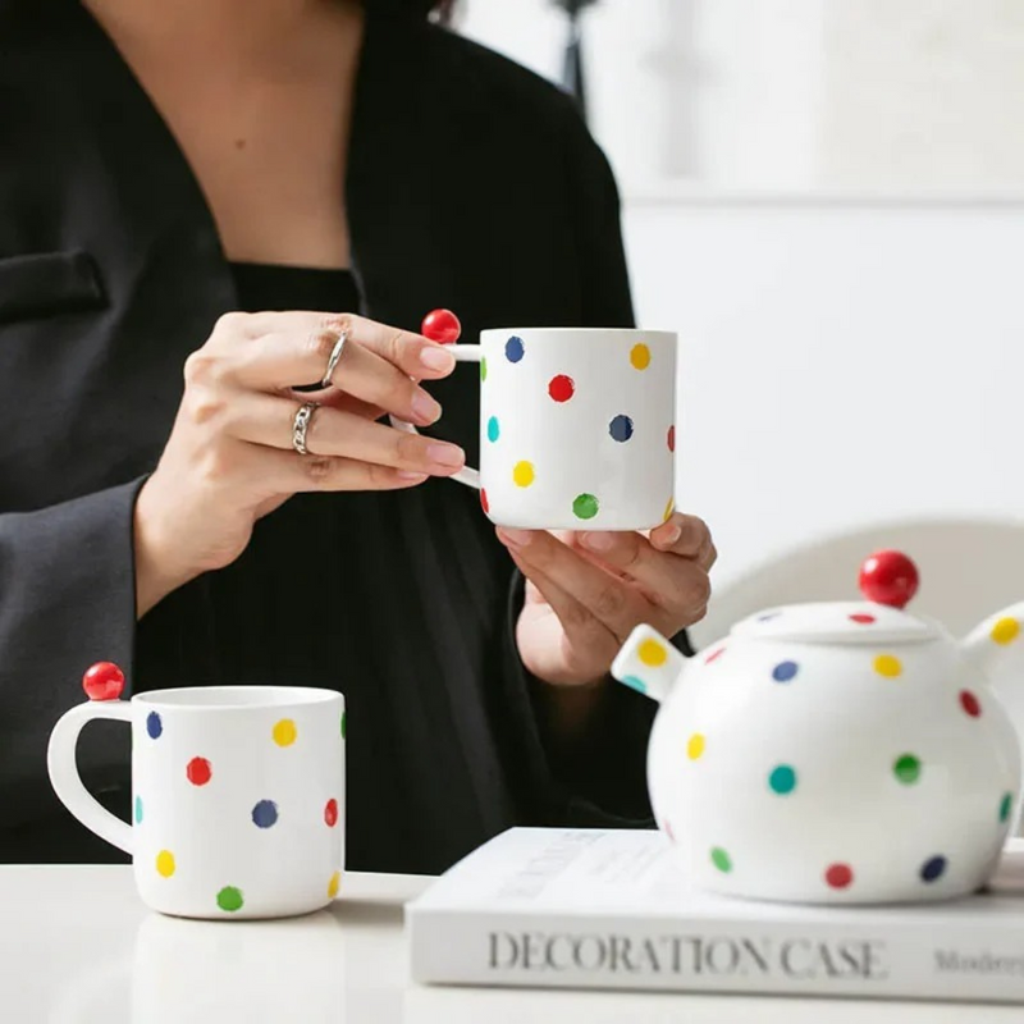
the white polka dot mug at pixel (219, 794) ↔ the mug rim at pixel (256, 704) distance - 6 cm
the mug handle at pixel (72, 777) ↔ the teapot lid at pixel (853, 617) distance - 33 cm
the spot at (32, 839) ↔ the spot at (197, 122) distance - 42 cm
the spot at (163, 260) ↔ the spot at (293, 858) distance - 55 cm
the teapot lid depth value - 99 cm
